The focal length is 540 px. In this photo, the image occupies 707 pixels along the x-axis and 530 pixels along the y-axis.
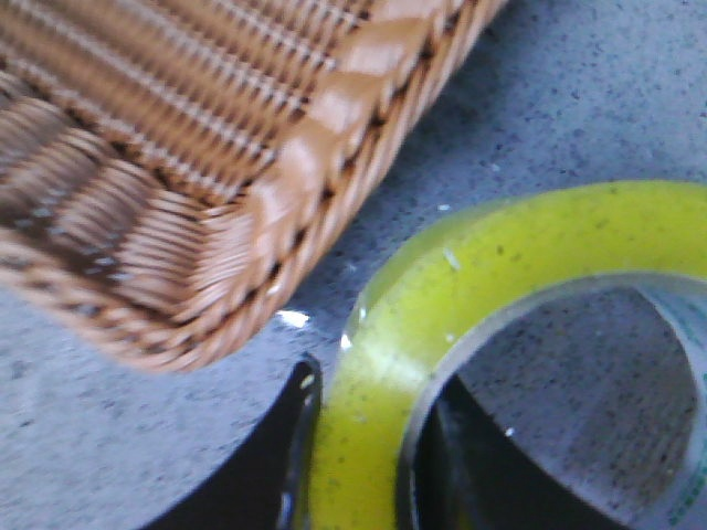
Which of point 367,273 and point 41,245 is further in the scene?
point 367,273

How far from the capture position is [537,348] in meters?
0.214

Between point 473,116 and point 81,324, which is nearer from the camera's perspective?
point 81,324

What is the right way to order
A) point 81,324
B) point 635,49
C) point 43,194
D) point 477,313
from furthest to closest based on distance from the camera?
point 635,49 > point 43,194 > point 81,324 > point 477,313

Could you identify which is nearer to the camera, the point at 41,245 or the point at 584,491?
the point at 41,245

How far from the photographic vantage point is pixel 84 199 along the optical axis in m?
0.180

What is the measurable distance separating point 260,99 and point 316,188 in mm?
70

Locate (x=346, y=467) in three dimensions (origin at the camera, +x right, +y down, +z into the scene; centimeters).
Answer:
(-0.2, 3.5, 8.9)

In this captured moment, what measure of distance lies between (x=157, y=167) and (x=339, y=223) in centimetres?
9.4

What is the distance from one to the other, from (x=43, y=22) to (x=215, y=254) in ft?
0.383

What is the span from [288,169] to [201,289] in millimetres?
51

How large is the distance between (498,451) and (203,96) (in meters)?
0.171

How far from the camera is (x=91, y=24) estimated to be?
8.13 inches

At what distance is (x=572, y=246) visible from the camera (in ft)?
0.284

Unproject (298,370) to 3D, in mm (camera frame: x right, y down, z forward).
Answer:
(-12, 24, 112)

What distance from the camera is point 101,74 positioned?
20.7 cm

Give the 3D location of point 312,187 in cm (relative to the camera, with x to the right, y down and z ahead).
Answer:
(-1.3, -1.9, 15.3)

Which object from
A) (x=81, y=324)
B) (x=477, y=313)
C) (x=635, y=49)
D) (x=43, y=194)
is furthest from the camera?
(x=635, y=49)

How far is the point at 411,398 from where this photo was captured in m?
0.088

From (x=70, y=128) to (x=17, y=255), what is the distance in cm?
6.5

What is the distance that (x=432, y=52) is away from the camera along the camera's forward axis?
0.477ft

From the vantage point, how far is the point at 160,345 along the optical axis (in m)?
0.152

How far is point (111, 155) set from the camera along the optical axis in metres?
0.202
